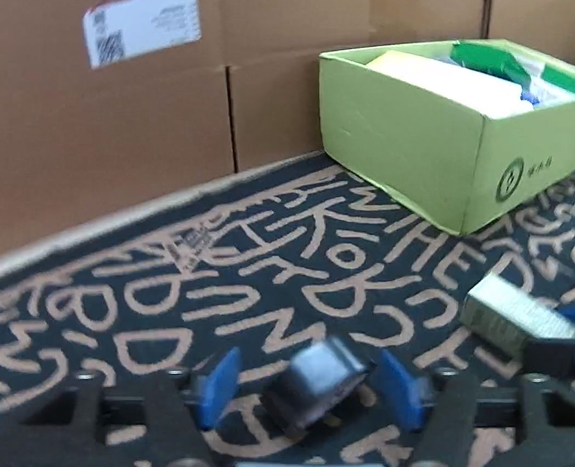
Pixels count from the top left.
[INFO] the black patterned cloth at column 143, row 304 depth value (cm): 22.2
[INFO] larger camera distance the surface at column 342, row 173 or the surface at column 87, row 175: surface at column 342, row 173
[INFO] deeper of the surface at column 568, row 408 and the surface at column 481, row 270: surface at column 481, row 270
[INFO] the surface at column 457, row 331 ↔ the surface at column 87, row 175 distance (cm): 27.2
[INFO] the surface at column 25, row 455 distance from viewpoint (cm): 5.4
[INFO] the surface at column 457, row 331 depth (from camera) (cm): 19.6
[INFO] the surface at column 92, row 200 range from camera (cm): 29.2
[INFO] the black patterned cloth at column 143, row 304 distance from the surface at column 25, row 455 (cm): 17.2
